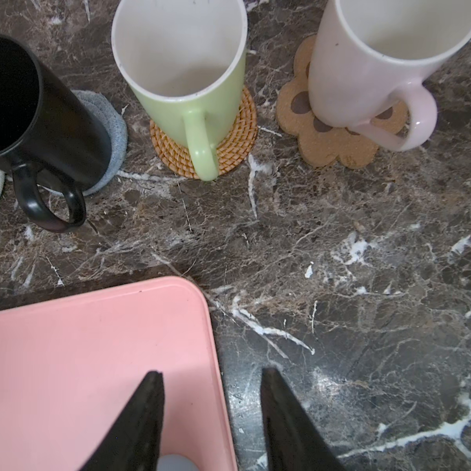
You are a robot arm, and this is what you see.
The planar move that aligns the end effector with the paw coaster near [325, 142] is 10.5 centimeters right and 4.9 centimeters up.
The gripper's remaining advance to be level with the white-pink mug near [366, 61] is 11.4 centimeters.
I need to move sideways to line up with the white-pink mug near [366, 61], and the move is 8.6 centimeters right.
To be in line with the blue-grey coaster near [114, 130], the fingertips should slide 10.1 centimeters left.
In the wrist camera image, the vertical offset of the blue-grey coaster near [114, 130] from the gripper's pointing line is 5.7 centimeters up.
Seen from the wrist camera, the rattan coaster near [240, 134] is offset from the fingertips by 2.6 centimeters right.
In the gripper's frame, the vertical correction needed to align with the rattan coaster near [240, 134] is 5.4 centimeters up.
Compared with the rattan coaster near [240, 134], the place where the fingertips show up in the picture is lower.
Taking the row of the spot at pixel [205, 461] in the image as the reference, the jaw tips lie above it.
